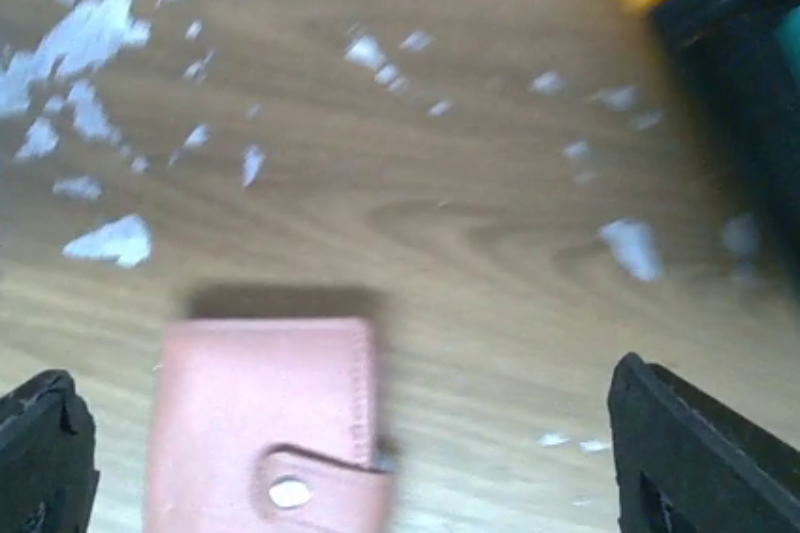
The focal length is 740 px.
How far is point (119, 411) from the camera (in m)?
0.265
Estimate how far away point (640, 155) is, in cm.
24.9
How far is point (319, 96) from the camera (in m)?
0.272
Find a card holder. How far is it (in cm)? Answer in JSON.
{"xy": [268, 496], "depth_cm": 22.9}
